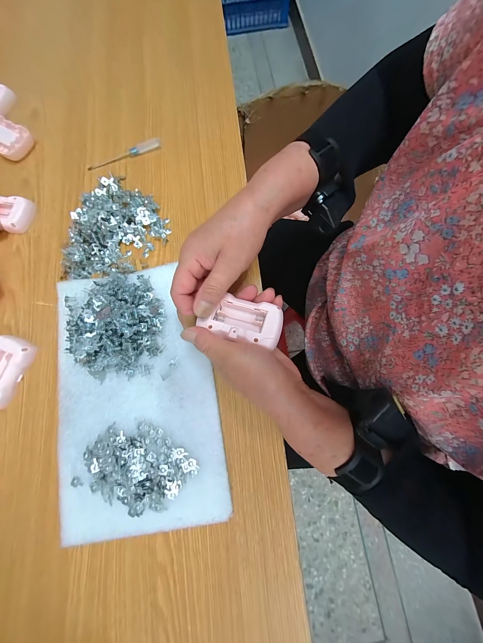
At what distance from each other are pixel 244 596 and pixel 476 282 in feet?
1.209

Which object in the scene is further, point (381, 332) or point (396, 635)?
point (396, 635)

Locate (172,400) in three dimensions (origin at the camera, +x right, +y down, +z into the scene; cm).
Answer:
(-8.2, 9.5, 27.7)

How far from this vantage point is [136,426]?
27.1 centimetres

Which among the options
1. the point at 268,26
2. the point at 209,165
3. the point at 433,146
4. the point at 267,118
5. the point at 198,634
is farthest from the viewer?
the point at 268,26

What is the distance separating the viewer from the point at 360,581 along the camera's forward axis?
3.042 ft

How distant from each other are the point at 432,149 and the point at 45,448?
1.650ft

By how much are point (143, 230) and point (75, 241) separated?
0.096 metres

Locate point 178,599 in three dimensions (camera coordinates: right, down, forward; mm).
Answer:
(-66, 291, 243)

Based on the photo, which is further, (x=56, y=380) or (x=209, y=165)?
(x=209, y=165)

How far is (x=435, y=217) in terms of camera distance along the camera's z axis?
0.181 metres

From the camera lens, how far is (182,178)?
1.170 feet

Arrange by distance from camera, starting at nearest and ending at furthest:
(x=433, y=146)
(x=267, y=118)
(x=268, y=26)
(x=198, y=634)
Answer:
(x=433, y=146)
(x=198, y=634)
(x=267, y=118)
(x=268, y=26)

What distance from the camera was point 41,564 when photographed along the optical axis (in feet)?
0.835

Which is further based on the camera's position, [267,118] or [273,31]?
[273,31]

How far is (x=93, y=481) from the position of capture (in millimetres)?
261

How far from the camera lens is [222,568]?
251 millimetres

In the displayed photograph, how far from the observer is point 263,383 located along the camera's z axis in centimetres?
20.0

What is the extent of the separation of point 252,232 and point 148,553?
0.356m

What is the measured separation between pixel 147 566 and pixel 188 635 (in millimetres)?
81

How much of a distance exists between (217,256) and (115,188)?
24.8 cm

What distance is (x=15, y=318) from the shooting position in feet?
1.026

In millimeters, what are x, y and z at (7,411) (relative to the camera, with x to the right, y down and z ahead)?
(-291, 112, 289)
